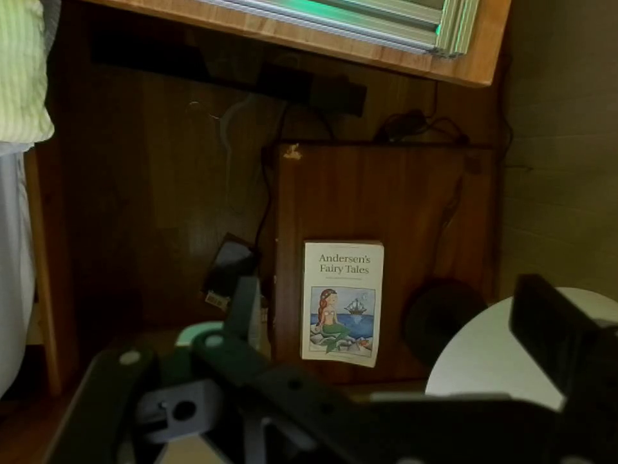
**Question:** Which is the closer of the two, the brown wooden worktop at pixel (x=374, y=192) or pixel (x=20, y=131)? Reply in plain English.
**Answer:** Of the brown wooden worktop at pixel (x=374, y=192) and pixel (x=20, y=131), the one in front from the camera's view is pixel (x=20, y=131).

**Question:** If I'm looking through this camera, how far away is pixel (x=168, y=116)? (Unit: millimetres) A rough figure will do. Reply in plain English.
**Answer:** In camera coordinates, pixel (x=168, y=116) has a depth of 1201 millimetres.

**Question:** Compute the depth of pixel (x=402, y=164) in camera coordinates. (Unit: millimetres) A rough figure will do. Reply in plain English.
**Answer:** Pixel (x=402, y=164) lies at roughly 770 millimetres from the camera.

